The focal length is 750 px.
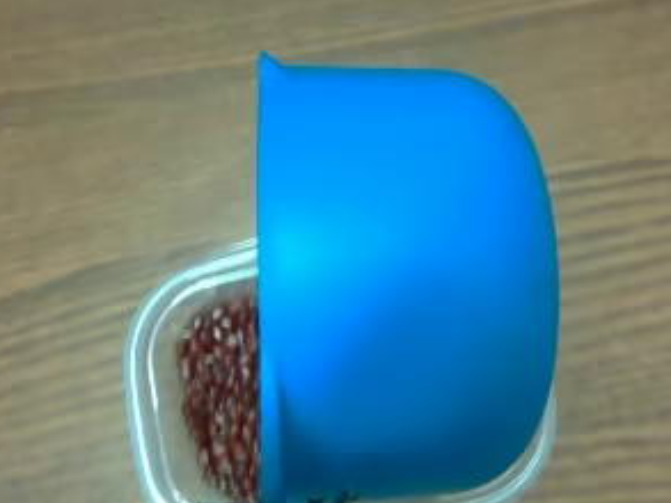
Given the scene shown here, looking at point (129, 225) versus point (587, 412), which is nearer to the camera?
point (587, 412)

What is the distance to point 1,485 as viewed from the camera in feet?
1.13

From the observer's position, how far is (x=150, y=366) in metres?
0.29

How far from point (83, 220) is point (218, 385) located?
123 millimetres

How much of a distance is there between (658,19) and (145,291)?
28.8cm

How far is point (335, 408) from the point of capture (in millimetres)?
87

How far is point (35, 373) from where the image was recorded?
35.4 cm

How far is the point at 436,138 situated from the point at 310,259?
0.079ft

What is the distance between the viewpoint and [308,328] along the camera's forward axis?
0.09 meters

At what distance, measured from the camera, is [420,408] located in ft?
0.29

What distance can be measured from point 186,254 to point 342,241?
286 millimetres

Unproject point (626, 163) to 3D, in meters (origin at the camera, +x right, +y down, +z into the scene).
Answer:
(0.139, -0.042, 0.366)

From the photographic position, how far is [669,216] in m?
0.36

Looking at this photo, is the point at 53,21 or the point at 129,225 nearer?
the point at 129,225

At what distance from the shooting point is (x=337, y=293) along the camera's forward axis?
86mm

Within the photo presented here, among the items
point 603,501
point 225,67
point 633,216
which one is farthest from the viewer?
point 225,67

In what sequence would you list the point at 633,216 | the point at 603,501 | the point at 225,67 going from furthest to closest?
the point at 225,67
the point at 633,216
the point at 603,501

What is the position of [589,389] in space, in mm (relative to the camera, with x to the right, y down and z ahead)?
(116, 64, 344)

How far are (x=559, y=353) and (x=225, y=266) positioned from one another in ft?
0.54

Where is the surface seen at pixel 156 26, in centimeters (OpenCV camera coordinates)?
(-9.4, -11.8, 38.9)

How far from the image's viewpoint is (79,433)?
0.35 metres

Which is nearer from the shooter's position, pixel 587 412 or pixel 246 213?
pixel 587 412
